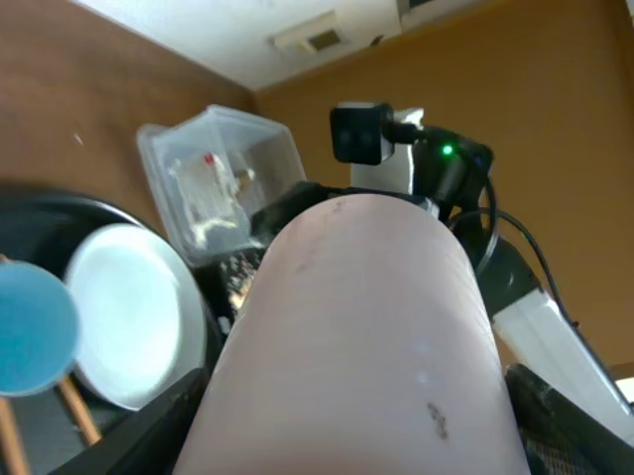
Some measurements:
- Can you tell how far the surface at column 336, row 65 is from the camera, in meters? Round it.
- Maybe 0.92 m.
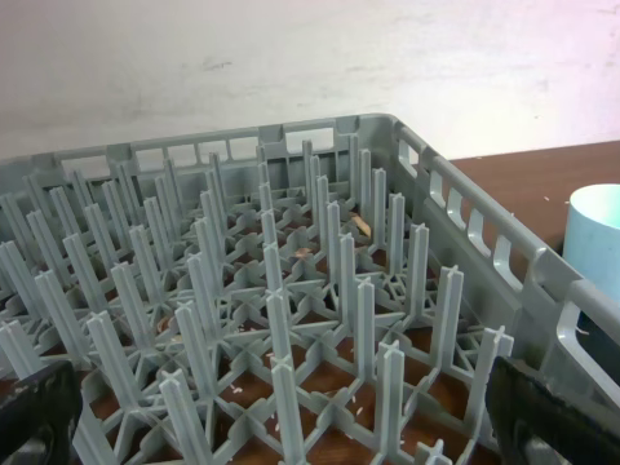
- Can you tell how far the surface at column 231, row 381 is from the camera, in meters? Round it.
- Maybe 0.29 m.
